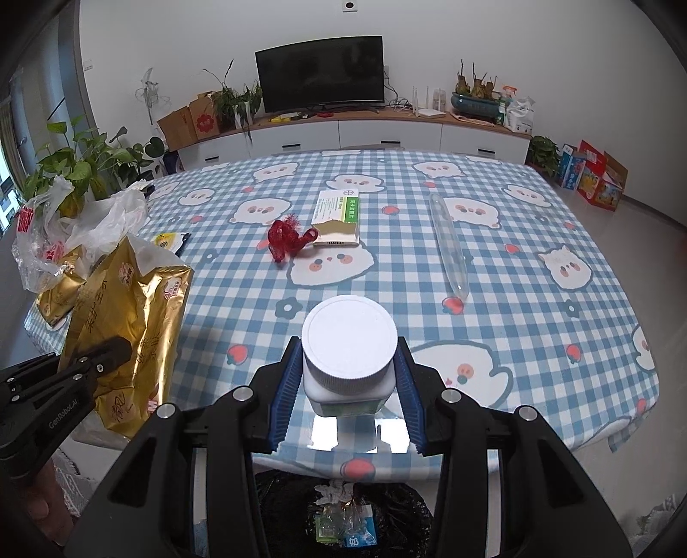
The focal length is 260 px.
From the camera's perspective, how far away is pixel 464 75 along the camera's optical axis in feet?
3.579

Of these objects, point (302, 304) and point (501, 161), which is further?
point (501, 161)

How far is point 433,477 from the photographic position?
15.8 cm

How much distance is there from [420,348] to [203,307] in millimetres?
246

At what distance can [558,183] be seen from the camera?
1422 millimetres

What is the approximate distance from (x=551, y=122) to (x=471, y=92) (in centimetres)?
69.5

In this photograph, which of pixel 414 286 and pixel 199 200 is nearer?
pixel 414 286

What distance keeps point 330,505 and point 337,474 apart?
355 mm

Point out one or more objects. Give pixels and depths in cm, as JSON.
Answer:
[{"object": "white-lidded jar", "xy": [348, 344], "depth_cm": 9.6}, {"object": "black-lined bin", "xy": [343, 507], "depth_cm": 36.6}]

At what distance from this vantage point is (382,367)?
0.296 ft

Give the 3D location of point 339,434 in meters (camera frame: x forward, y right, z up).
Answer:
(0.186, -0.009, -0.124)

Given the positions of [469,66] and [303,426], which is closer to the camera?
[303,426]

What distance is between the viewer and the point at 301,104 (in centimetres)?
130.4

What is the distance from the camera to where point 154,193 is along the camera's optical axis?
1.800ft

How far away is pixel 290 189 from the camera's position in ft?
1.482

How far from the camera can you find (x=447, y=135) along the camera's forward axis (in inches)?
48.88

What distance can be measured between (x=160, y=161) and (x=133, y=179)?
34.0 cm

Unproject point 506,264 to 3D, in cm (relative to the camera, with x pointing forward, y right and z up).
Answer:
(29.9, 20.1, 2.0)
